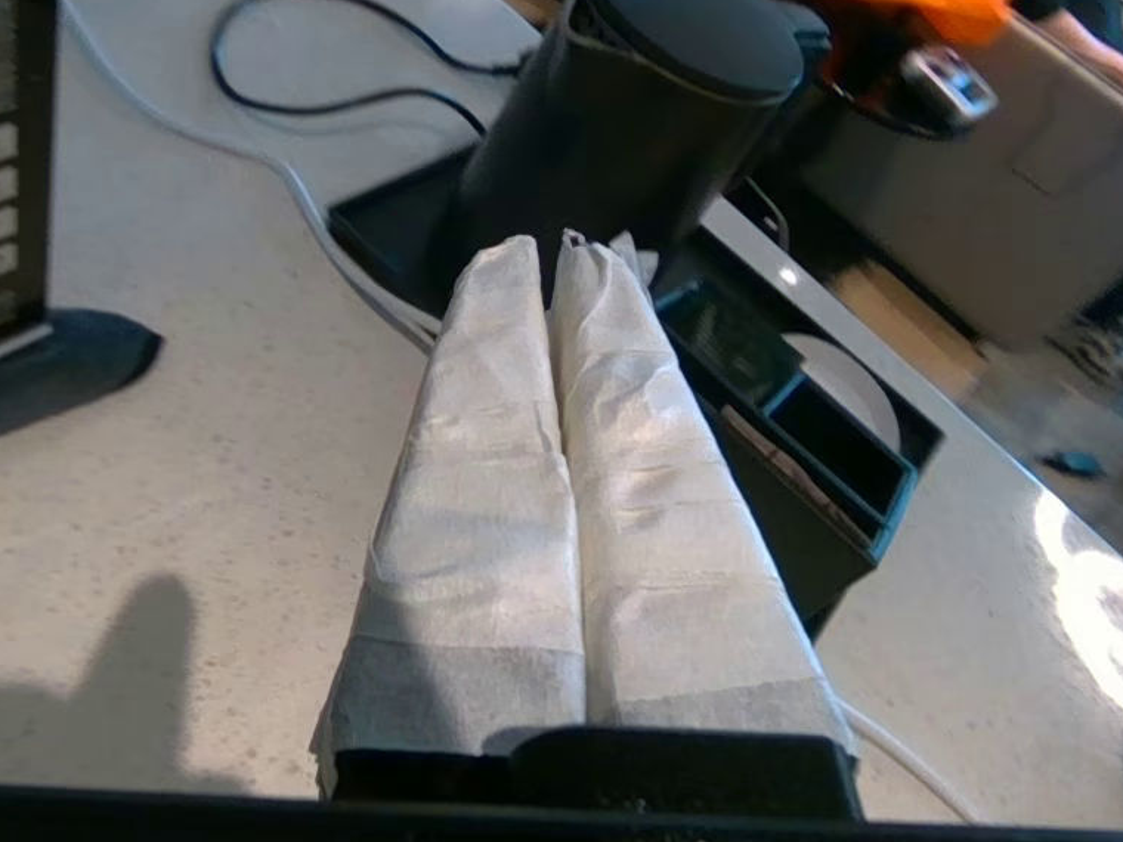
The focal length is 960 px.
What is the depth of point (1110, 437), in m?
2.050
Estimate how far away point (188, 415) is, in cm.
47.0
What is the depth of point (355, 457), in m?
0.485
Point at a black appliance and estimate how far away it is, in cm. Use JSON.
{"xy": [637, 102], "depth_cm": 43.2}
